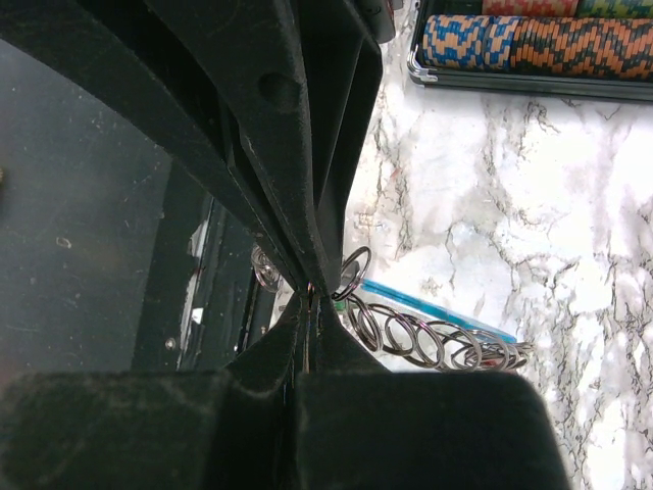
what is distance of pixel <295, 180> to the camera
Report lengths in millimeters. about 96 millimeters
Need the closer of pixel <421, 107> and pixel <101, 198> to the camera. pixel <421, 107>
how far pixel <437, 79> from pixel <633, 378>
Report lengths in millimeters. about 276 millimeters
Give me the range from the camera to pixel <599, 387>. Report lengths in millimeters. about 300 millimeters
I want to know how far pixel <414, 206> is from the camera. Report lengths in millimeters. about 356 millimeters
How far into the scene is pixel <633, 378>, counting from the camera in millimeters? about 294 millimeters
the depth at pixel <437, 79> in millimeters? about 331 millimeters
